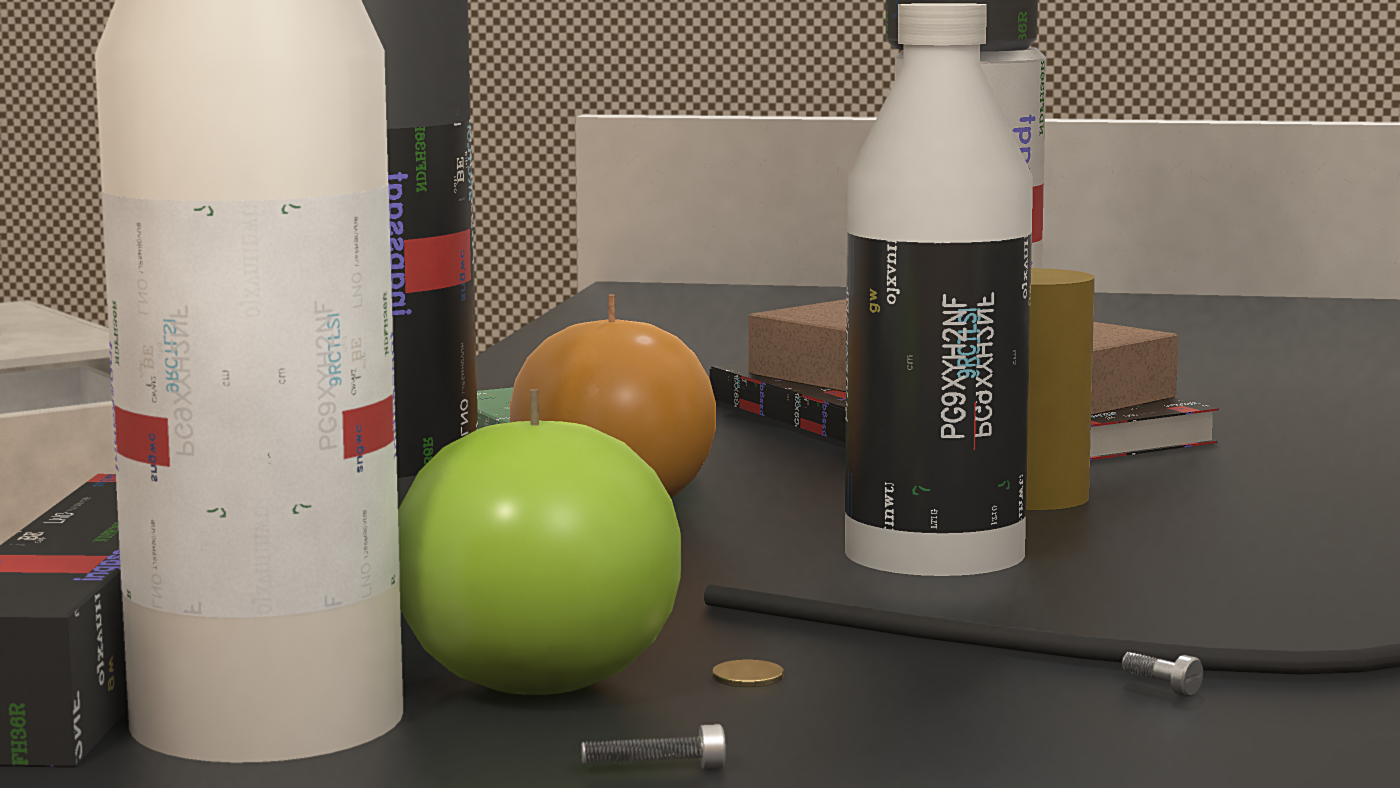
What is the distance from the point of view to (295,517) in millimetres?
639

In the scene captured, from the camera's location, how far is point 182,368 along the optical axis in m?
0.63

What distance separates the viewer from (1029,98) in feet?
3.44

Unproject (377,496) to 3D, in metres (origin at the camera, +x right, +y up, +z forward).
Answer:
(-0.087, -0.028, 0.658)

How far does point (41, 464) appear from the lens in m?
1.81

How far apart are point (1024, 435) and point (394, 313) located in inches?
8.72

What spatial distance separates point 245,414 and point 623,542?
0.368 feet

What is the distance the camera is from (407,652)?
2.448 ft

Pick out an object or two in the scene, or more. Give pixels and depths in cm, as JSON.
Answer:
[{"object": "bolt", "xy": [1168, 671], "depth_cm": 70.1}]

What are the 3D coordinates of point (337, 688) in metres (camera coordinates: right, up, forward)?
(-0.097, -0.079, 0.654)

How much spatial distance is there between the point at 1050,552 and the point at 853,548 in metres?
0.07

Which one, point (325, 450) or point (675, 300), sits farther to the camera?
point (675, 300)

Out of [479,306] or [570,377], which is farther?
[479,306]

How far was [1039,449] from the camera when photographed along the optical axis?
0.92 metres

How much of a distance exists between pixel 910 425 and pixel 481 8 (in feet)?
8.31

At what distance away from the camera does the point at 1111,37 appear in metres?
3.14

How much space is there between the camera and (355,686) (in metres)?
0.66
